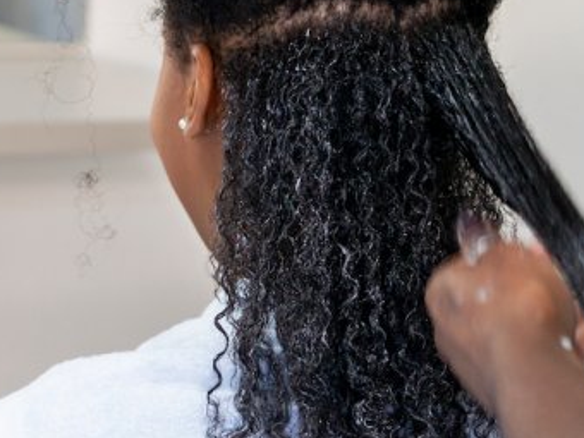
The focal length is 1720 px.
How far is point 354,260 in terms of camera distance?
909mm

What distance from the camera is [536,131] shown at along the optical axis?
6.74 feet

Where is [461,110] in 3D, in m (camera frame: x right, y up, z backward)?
(0.09, 0.06, -0.89)

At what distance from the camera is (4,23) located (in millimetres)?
2610

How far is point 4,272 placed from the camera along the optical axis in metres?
1.63

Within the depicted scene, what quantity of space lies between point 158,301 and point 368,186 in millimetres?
853

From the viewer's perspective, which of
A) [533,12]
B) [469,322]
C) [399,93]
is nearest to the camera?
[469,322]

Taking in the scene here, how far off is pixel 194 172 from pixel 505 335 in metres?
0.41

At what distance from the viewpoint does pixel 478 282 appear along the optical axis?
0.64m

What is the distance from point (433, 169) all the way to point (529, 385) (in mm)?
339

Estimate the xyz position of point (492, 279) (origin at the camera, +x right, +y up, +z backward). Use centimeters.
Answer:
(7, -2, -64)

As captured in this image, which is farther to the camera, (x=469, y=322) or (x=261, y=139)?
(x=261, y=139)

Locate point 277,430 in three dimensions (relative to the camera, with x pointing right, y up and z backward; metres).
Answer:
(-0.01, -0.11, -0.92)

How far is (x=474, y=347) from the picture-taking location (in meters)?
0.62

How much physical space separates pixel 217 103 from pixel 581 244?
0.32 metres

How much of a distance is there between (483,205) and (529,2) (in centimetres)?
107

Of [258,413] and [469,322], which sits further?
[258,413]

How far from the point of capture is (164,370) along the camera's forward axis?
0.98 metres

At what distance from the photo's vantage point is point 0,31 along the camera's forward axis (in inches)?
81.9

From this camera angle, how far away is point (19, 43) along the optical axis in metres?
1.95

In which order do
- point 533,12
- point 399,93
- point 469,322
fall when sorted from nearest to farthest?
1. point 469,322
2. point 399,93
3. point 533,12

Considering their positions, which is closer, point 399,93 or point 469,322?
point 469,322

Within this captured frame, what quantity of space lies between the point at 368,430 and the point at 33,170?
776 mm
